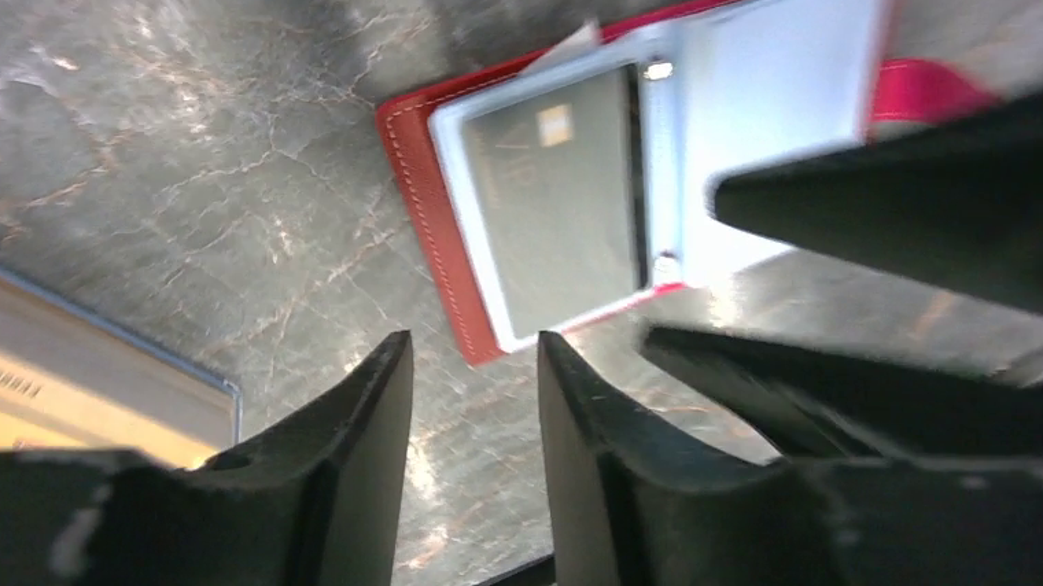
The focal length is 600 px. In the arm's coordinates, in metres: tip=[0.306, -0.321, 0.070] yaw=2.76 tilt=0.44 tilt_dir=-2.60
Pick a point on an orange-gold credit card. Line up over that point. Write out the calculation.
Orange-gold credit card: at (18, 373)
Where the gripper would land: (435, 259)
Gap right in the image: about -0.108 m
Gap up in the image: about -0.001 m
Image right, in the arm's axes = (cos(yaw), sin(yaw)) = (cos(2.76), sin(2.76)) = (-0.928, 0.372)
Image up, in the arm's axes = (-sin(yaw), cos(yaw)) = (-0.372, -0.928)
Move = gap right * image right + gap up * image up = -0.108 * (-0.928, 0.372) + (-0.001) * (-0.372, -0.928) = (0.101, -0.039) m
New position = tip + move = (0.306, -0.321) + (0.101, -0.039) = (0.407, -0.360) m
Length of the move = sqrt(0.101^2 + (-0.039)^2) = 0.108 m
Lined up to begin with (within 0.02 m)? 0.108 >= 0.02, so no
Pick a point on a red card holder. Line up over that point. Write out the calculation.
Red card holder: at (924, 92)
Where the gripper would land: (435, 259)
Gap right in the image: about 0.170 m
Gap up in the image: about 0.043 m
Image right, in the arm's axes = (cos(yaw), sin(yaw)) = (cos(2.76), sin(2.76)) = (-0.928, 0.372)
Image up, in the arm's axes = (-sin(yaw), cos(yaw)) = (-0.372, -0.928)
Move = gap right * image right + gap up * image up = 0.170 * (-0.928, 0.372) + 0.043 * (-0.372, -0.928) = (-0.174, 0.023) m
New position = tip + move = (0.306, -0.321) + (-0.174, 0.023) = (0.132, -0.298) m
Length of the move = sqrt((-0.174)^2 + 0.023^2) = 0.176 m
Lined up to begin with (within 0.02 m)? 0.176 >= 0.02, so no
